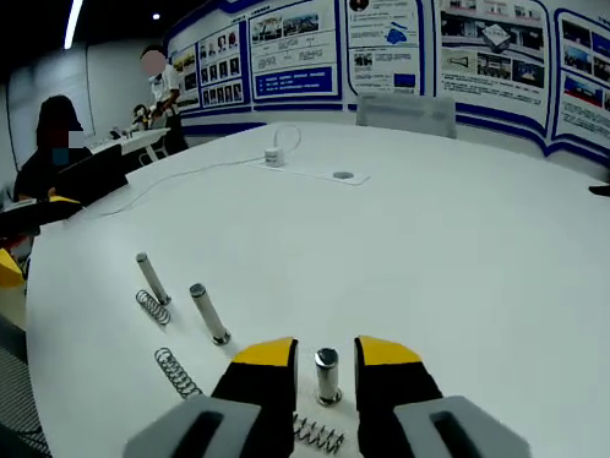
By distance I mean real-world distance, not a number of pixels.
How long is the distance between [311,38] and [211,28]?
1.75m

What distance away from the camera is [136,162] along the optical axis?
195.5 cm

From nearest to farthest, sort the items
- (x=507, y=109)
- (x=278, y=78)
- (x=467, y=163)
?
(x=467, y=163)
(x=507, y=109)
(x=278, y=78)

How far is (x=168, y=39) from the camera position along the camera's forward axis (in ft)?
10.47

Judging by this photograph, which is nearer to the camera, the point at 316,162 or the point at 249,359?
the point at 249,359

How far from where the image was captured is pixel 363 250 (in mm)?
283

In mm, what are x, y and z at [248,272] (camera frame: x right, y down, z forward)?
(-61, 46, 266)

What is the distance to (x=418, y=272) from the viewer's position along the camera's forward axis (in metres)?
0.24

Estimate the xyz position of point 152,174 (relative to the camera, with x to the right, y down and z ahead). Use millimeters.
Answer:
(-451, -152, 650)

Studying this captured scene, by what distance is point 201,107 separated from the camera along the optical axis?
11.203 feet

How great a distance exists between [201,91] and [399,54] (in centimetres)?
292.2

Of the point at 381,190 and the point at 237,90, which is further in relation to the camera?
the point at 237,90

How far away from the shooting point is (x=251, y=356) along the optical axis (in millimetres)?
84

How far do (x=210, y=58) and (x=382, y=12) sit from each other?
2452 mm

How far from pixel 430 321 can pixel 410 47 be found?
213.5 cm

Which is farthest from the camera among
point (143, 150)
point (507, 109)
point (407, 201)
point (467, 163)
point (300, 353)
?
point (143, 150)

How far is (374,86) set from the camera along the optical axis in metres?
1.89

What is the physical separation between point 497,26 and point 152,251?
228.2 centimetres

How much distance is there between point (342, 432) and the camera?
0.12m

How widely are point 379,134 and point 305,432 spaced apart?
2.932ft

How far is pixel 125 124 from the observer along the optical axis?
11.300 ft

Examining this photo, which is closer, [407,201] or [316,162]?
[407,201]

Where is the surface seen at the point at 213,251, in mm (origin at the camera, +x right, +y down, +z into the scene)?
(-113, 28, 303)
